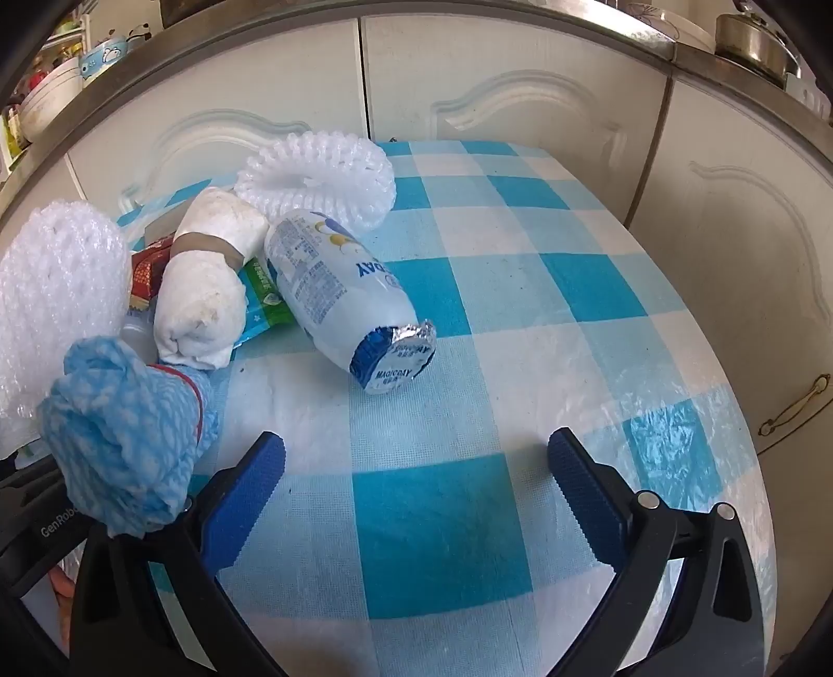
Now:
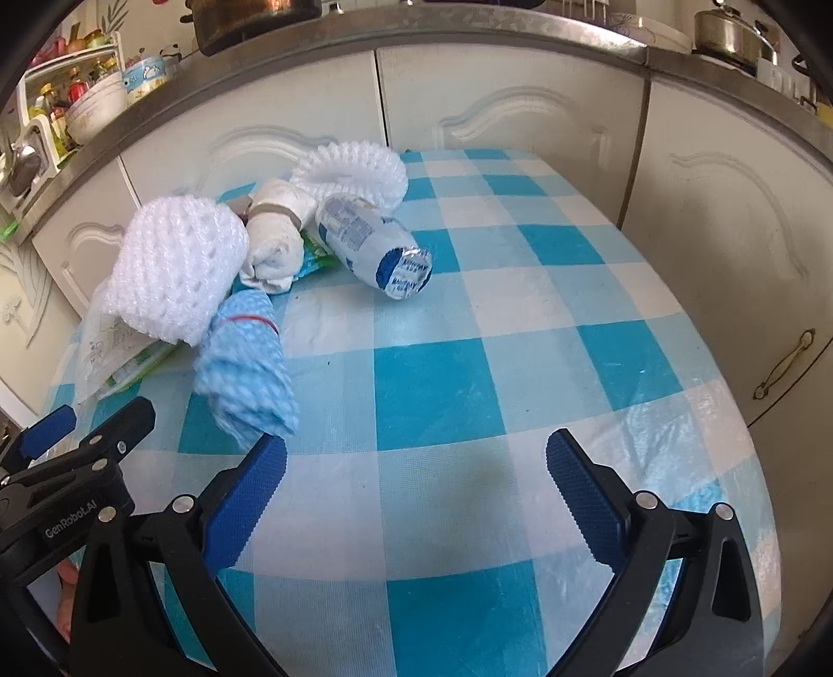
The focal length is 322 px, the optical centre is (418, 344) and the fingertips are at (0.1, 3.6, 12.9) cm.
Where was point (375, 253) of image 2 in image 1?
[349, 330]
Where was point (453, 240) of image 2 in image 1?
[458, 277]
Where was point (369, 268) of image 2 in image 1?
[340, 349]
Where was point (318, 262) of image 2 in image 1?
[269, 316]
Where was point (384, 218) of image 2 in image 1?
[361, 266]
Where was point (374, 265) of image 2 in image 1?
[347, 350]
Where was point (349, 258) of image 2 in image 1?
[307, 329]
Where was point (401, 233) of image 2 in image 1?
[388, 292]
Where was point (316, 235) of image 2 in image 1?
[266, 270]
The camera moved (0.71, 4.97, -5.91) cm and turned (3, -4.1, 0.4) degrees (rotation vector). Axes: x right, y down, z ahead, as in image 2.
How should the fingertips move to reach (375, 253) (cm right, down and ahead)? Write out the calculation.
Match in image 1: (349, 330)
Lens distortion: small
With the camera's turn undone = (349, 330) rotated by (-3, 4.1, -0.4) degrees = (373, 347)
Shift in y = 347 − 253 = 94 px
Pixels from centre = 347 − 344 = 3 px
Depth = (focal length × move down − pixels from centre × move ahead) ÷ shift = (322 × 4.97 − 3 × (-5.91)) ÷ 94 = (1600.34 − (-17.73)) ÷ 94 = 1618.07 ÷ 94 = 17.2 cm
Right of the camera ≈ -2.4 cm
Down from the camera ≈ -5.1 cm
From the fingertips = (right, down, depth) − fingertips = (-2.4, -5.1, 17.2) − (0.1, 3.6, 12.9) = (-2.5, -8.7, 4.3) cm
Would closing now pinch that exact spot? no
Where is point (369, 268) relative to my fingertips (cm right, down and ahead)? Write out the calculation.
Match in image 1: (340, 349)
Lens distortion: small
With the camera's turn undone = (340, 349) rotated by (-3, 4.1, -0.4) degrees = (364, 366)
Shift in y = 366 − 268 = 98 px
Pixels from centre = 366 − 344 = 22 px
Depth = (focal length × move down − pixels from centre × move ahead) ÷ shift = (322 × 4.97 − 22 × (-5.91)) ÷ 98 = (1600.34 − (-130.02)) ÷ 98 = 1730.36 ÷ 98 = 17.7 cm
Right of the camera ≈ -2.8 cm
Down from the camera ≈ -4.3 cm
From the fingertips = (right, down, depth) − fingertips = (-2.8, -4.3, 17.7) − (0.1, 3.6, 12.9) = (-2.9, -7.9, 4.8) cm
Would closing now pinch that exact spot? no
